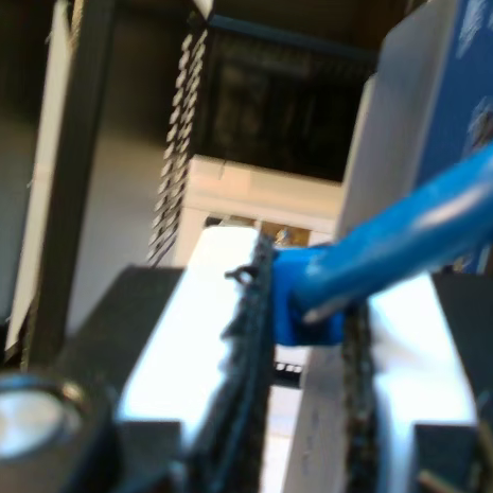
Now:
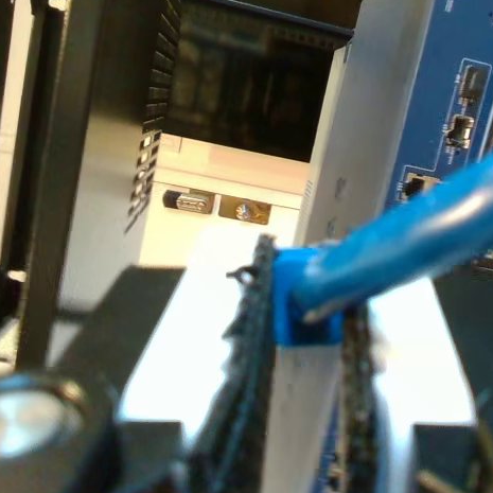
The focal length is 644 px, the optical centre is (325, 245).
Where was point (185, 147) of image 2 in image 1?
[226, 173]
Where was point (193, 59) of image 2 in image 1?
[236, 82]
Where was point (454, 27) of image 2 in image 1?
[469, 70]
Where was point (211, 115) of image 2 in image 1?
[253, 137]
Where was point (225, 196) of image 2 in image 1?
[265, 222]
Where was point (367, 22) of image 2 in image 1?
[389, 59]
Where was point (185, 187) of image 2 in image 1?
[225, 213]
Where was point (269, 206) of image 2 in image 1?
[309, 231]
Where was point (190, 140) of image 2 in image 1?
[231, 165]
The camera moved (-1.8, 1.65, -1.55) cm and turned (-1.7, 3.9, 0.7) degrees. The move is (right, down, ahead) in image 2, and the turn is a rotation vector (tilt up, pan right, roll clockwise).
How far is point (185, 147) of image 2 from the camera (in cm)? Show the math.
Same point in image 1: (226, 173)
Lens distortion: small
With the camera's turn undone = (226, 173) rotated by (1.7, -3.9, -0.7) degrees = (179, 154)
Disparity in y = 154 − 147 = 7 px, too small to triangulate
Estimated depth ≈ 248.3 cm
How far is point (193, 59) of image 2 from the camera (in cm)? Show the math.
Same point in image 1: (236, 82)
Lens distortion: small
With the camera's turn undone = (236, 82) rotated by (1.7, -3.9, -0.7) degrees = (188, 61)
Disparity in x = 188 − 193 = -5 px, too small to triangulate
Estimated depth ≈ 238.1 cm
